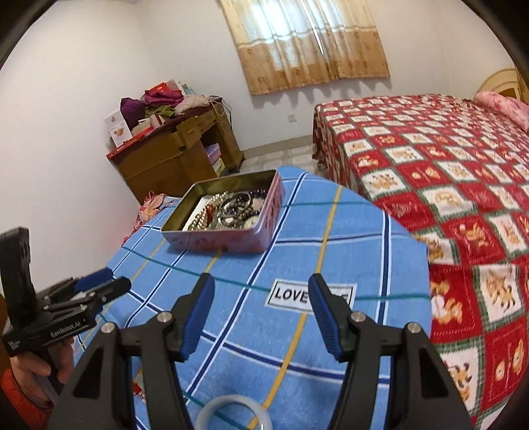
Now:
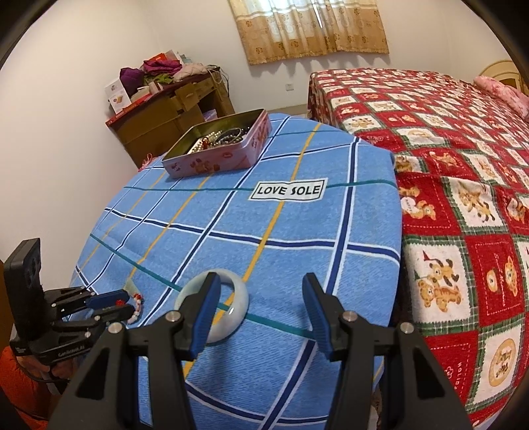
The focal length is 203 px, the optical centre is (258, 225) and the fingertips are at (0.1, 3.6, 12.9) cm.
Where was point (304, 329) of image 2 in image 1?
out of view
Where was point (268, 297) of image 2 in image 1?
[292, 428]
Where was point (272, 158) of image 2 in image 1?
[288, 243]
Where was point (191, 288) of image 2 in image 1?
[212, 408]
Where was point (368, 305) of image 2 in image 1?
out of view
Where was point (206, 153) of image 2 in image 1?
[212, 234]
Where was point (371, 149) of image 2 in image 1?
[406, 245]
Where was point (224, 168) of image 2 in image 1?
[233, 249]
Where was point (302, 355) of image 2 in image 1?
out of view
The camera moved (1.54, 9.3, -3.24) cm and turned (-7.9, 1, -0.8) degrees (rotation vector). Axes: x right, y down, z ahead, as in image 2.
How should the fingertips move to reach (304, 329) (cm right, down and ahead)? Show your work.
In image 1: out of view, so can't triangulate
Estimated depth ≈ 12.8 cm
Right of the camera ≈ 3.3 cm
Down from the camera ≈ 7.4 cm
From the fingertips = (right, down, depth) - fingertips = (3.3, 7.4, 12.8) - (0.1, 3.6, 12.9) = (3.2, 3.8, -0.1) cm
Between the fingers? no
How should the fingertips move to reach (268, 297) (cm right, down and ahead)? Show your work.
In image 1: (292, 428)
Lens distortion: too large to triangulate
Estimated depth ≈ 15.6 cm
Right of the camera ≈ 0.8 cm
Down from the camera ≈ 5.8 cm
From the fingertips = (right, down, depth) - fingertips = (0.8, 5.8, 15.6) - (0.1, 3.6, 12.9) = (0.7, 2.2, 2.7) cm
Between the fingers? no
